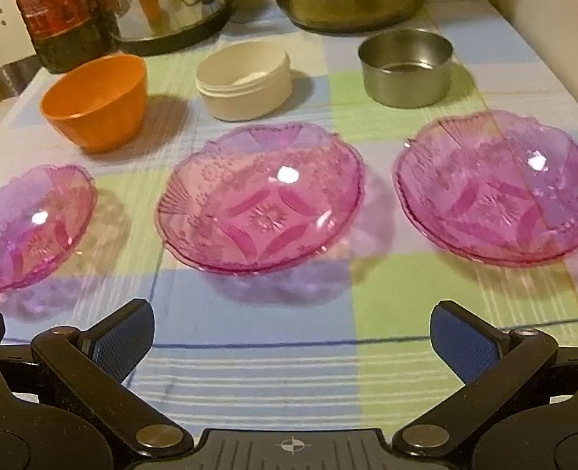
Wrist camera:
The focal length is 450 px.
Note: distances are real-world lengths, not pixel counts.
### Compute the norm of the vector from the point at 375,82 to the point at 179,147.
Around 24.1 cm, point to point.

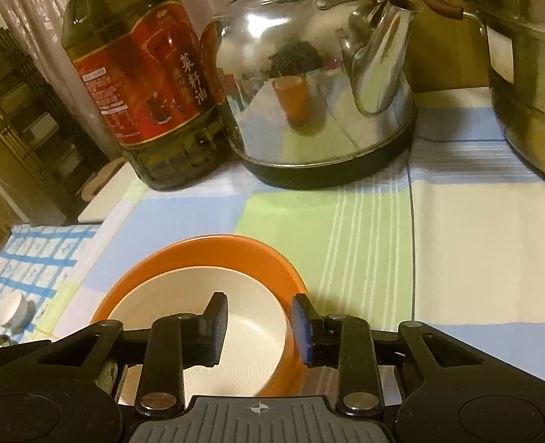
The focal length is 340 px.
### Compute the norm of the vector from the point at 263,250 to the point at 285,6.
Around 22.3 cm, point to point.

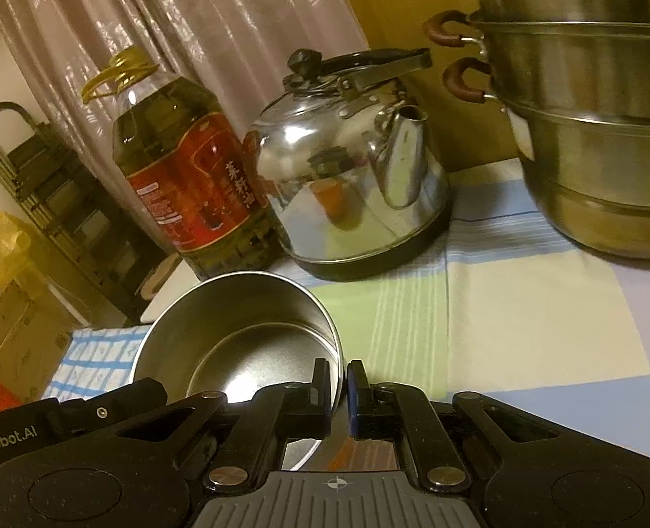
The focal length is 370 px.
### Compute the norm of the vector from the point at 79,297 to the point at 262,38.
Around 163.6 cm, point to point.

